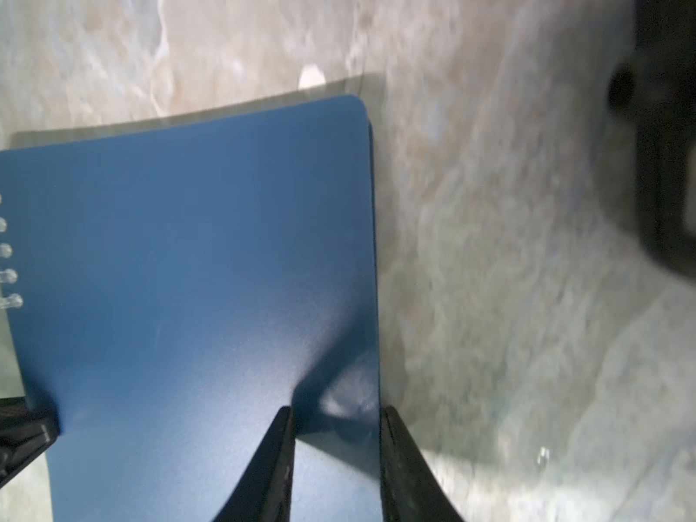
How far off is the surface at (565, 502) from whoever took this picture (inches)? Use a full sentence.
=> From the viewpoint of this photo, the surface at (565, 502) is 3.8 inches away.
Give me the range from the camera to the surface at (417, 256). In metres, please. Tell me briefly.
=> The surface at (417, 256) sits 0.094 metres from the camera.
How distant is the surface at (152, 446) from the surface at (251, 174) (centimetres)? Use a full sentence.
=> The actual distance between the surface at (251, 174) and the surface at (152, 446) is close to 11.0 centimetres.
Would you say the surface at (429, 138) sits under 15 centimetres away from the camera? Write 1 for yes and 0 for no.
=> 1
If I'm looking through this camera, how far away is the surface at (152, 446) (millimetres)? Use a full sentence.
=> The surface at (152, 446) appears at a camera distance of 115 millimetres.
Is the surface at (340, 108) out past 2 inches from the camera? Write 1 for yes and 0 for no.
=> 1
